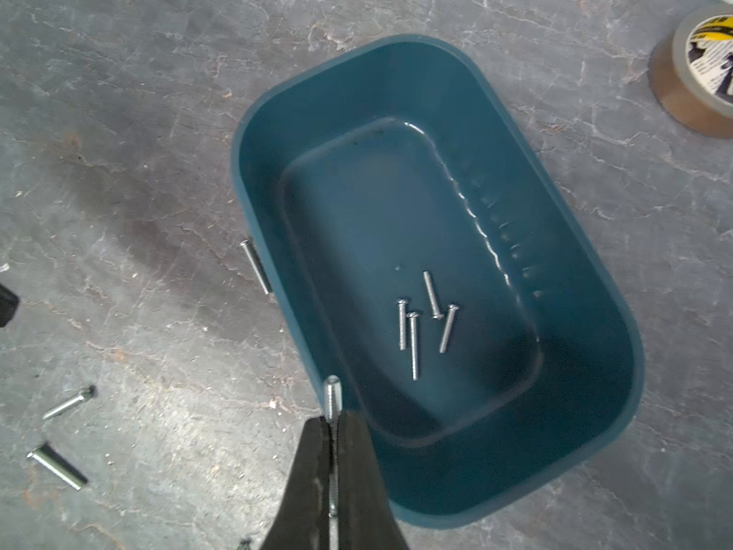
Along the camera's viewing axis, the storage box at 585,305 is 19.6 cm out.
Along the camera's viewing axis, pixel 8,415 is 19.7 cm out.
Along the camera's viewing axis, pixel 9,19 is 25.1 cm out.
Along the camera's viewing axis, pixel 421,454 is 21.1 cm out.
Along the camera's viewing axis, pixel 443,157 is 25.3 cm out.
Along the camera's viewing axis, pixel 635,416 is 23.9 cm out.
